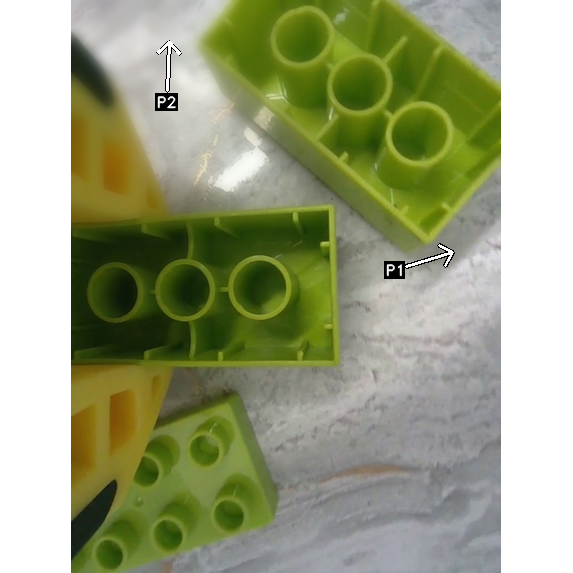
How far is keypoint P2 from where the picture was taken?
0.098 meters
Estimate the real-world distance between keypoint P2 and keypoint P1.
0.097 meters
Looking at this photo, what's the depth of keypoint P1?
0.089 meters
